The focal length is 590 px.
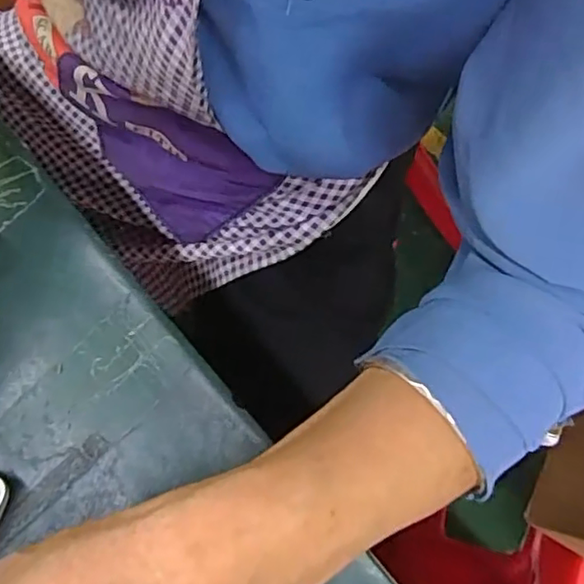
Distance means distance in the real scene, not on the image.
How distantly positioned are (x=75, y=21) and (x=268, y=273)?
0.775 ft

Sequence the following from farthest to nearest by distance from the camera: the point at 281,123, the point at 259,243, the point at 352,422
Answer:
the point at 259,243 > the point at 281,123 > the point at 352,422

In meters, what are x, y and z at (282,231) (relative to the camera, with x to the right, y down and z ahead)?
(-0.008, -0.048, 0.448)

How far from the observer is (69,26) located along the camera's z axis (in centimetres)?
39.1

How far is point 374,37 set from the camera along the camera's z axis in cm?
23.2

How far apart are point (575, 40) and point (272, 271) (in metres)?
0.33

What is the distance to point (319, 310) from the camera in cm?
46.7

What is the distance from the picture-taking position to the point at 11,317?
10.57 inches

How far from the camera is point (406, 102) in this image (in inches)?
12.68

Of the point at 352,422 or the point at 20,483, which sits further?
the point at 20,483

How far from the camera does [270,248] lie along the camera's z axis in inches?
18.13

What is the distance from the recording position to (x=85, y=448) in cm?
25.5

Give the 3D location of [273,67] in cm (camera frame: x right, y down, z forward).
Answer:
(-0.8, -9.3, 23.5)

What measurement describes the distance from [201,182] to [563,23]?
1.088 ft

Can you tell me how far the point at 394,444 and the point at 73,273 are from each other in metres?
0.17

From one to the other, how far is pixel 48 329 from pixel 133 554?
0.433ft

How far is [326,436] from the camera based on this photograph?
0.20 metres

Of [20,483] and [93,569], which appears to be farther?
[20,483]

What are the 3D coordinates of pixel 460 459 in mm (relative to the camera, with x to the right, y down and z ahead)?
(55, 54, 212)

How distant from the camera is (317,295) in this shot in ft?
1.54

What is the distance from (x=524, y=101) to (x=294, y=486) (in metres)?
0.14

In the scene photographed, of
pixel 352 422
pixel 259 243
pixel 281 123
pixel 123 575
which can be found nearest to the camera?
pixel 123 575

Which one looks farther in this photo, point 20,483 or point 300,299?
point 300,299
